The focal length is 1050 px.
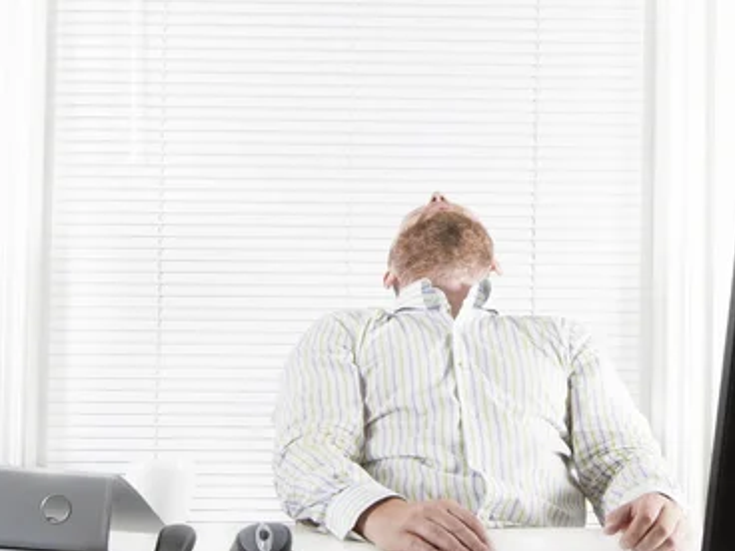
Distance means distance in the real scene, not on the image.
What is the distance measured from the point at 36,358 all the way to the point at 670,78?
174 centimetres

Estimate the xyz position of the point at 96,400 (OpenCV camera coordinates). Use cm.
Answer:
(-68, 31, 272)

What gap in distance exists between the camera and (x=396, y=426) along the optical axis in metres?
2.13

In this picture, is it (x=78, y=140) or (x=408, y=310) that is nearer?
(x=408, y=310)

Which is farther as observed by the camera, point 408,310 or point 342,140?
point 342,140

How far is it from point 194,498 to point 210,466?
0.09 metres

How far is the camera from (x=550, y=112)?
2.66m

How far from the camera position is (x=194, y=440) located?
272 centimetres

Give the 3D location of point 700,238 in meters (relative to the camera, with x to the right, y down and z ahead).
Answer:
(0.83, -0.09, 2.58)

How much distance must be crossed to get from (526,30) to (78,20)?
1134mm

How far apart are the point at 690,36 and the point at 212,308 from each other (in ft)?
4.55

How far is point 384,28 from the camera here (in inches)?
105

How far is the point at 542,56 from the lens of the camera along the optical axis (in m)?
2.66

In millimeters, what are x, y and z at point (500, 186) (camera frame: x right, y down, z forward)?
(340, -228, 2667)

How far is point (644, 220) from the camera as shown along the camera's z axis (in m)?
2.65

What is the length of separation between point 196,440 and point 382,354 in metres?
0.77

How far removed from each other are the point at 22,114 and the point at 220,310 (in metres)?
0.67

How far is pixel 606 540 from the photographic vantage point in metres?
1.56

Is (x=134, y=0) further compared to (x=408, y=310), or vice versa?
(x=134, y=0)

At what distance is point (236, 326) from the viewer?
2708 millimetres

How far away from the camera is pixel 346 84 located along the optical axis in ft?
8.79
